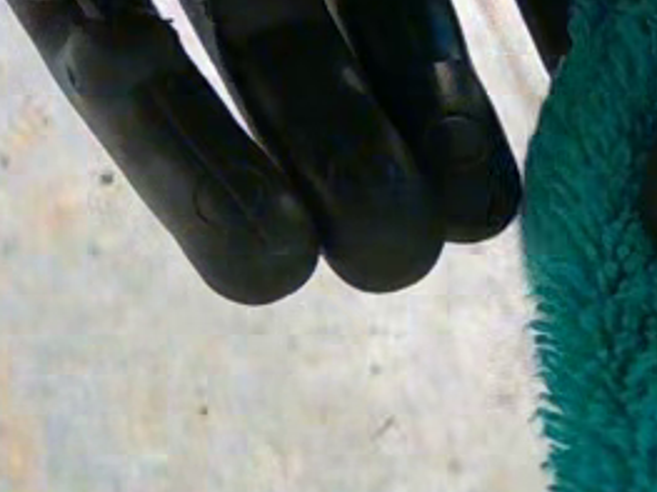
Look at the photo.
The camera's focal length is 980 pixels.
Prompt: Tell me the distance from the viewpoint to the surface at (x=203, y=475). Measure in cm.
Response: It's about 51.7 cm away.

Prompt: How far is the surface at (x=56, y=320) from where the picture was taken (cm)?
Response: Its depth is about 56.5 cm.

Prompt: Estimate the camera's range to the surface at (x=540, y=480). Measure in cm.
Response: Looks like 49.8 cm.

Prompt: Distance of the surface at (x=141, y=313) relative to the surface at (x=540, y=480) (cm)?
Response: 23.7 cm

